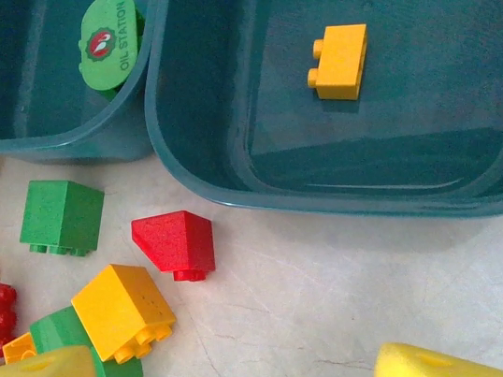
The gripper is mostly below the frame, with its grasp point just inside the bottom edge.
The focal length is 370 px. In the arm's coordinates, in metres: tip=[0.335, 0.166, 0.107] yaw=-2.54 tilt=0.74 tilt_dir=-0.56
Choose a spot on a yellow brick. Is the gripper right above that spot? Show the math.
Yellow brick: pixel (124, 311)
Where the gripper would land: (299, 335)
Gap right in the picture: about -0.081 m
Gap up in the picture: about 0.012 m
Picture right, in the arm's axes = (cos(yaw), sin(yaw)) = (cos(-2.54), sin(-2.54)) = (-0.824, -0.566)
Picture up, in the arm's axes = (-sin(yaw), cos(yaw)) = (0.566, -0.824)
Move = gap right * picture right + gap up * picture up = -0.081 * (-0.824, -0.566) + 0.012 * (0.566, -0.824) = (0.074, 0.036) m
New position = tip + move = (0.335, 0.166) + (0.074, 0.036) = (0.409, 0.202) m
Length of the move = sqrt(0.074^2 + 0.036^2) = 0.082 m
Lined up (within 0.02 m)? 0.082 >= 0.02, so no
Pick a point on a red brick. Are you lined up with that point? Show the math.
Red brick: pixel (178, 241)
Where the gripper would land: (299, 335)
Gap right in the picture: about -0.051 m
Gap up in the picture: about 0.045 m
Picture right, in the arm's axes = (cos(yaw), sin(yaw)) = (cos(-2.54), sin(-2.54)) = (-0.824, -0.566)
Picture up, in the arm's axes = (-sin(yaw), cos(yaw)) = (0.566, -0.824)
Move = gap right * picture right + gap up * picture up = -0.051 * (-0.824, -0.566) + 0.045 * (0.566, -0.824) = (0.067, -0.008) m
New position = tip + move = (0.335, 0.166) + (0.067, -0.008) = (0.402, 0.158) m
Length of the move = sqrt(0.067^2 + (-0.008)^2) = 0.067 m
Lined up (within 0.02 m)? 0.067 >= 0.02, so no
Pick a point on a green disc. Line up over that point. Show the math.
Green disc: pixel (110, 42)
Where the gripper would land: (299, 335)
Gap right in the picture: about -0.093 m
Gap up in the picture: about 0.162 m
Picture right, in the arm's axes = (cos(yaw), sin(yaw)) = (cos(-2.54), sin(-2.54)) = (-0.824, -0.566)
Picture up, in the arm's axes = (-sin(yaw), cos(yaw)) = (0.566, -0.824)
Move = gap right * picture right + gap up * picture up = -0.093 * (-0.824, -0.566) + 0.162 * (0.566, -0.824) = (0.168, -0.081) m
New position = tip + move = (0.335, 0.166) + (0.168, -0.081) = (0.503, 0.085) m
Length of the move = sqrt(0.168^2 + (-0.081)^2) = 0.187 m
Lined up before moving (within 0.02 m)? 0.187 >= 0.02, so no
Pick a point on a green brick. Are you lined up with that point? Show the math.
Green brick: pixel (62, 217)
Where the gripper would land: (299, 335)
Gap right in the picture: about -0.126 m
Gap up in the picture: about 0.064 m
Picture right, in the arm's axes = (cos(yaw), sin(yaw)) = (cos(-2.54), sin(-2.54)) = (-0.824, -0.566)
Picture up, in the arm's axes = (-sin(yaw), cos(yaw)) = (0.566, -0.824)
Move = gap right * picture right + gap up * picture up = -0.126 * (-0.824, -0.566) + 0.064 * (0.566, -0.824) = (0.140, 0.019) m
New position = tip + move = (0.335, 0.166) + (0.140, 0.019) = (0.475, 0.185) m
Length of the move = sqrt(0.140^2 + 0.019^2) = 0.141 m
Lined up (within 0.02 m)? 0.141 >= 0.02, so no
